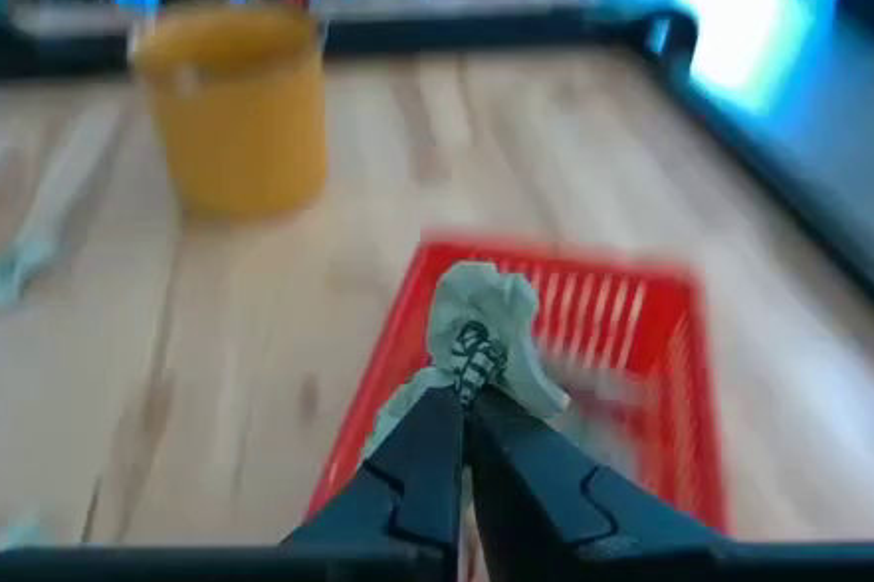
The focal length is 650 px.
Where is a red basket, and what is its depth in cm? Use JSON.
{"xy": [611, 301], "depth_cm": 26.7}
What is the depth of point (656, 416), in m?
0.246
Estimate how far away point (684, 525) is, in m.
0.060
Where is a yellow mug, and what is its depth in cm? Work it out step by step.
Location: (224, 56)
Edge pixels: (223, 3), (235, 216)
Apparent span = √((235 - 223)² + (216 - 3)²) = 213 px
True span ≈ 12.6 cm
Distance = focal length · true span / apparent span = 650 · 12.6 / 213 = 38.5 cm
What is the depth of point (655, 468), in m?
0.233
